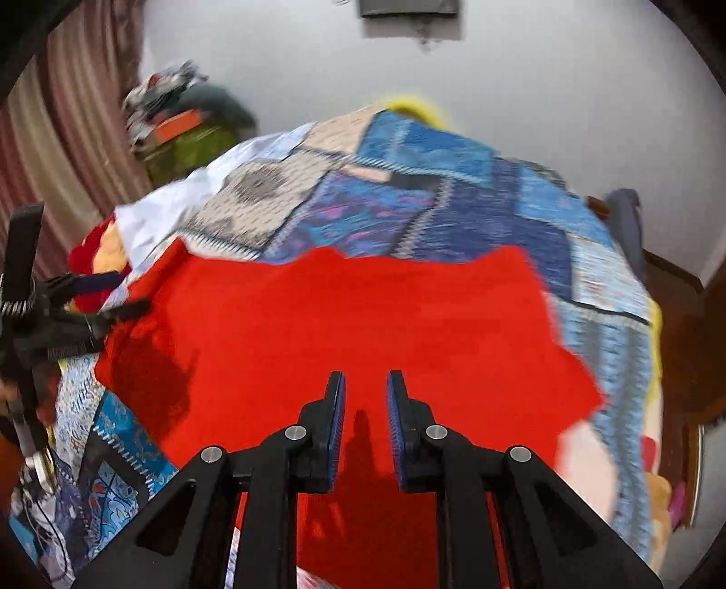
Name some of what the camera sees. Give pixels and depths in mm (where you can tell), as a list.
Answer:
- red garment [345, 308]: 225 mm
- striped curtain [68, 136]

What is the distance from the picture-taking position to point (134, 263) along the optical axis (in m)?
0.413

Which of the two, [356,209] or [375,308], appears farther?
[356,209]

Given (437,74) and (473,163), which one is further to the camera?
(437,74)

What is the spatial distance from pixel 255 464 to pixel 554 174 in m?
0.688

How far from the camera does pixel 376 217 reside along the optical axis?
1.274ft

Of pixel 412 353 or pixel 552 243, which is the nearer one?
pixel 412 353

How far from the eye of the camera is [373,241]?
1.012ft

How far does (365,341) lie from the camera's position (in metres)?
0.203

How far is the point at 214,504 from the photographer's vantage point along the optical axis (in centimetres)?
4.8

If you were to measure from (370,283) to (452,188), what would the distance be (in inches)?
11.30

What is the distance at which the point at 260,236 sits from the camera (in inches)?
15.64

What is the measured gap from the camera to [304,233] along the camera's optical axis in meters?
0.400

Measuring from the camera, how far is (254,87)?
3.536 feet

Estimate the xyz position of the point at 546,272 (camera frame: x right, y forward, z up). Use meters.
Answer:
(0.215, 0.278, 0.039)

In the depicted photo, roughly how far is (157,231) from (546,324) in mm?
652

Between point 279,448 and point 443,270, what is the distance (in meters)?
0.206

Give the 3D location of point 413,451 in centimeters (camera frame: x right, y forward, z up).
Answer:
(1.4, 7.4, -4.4)
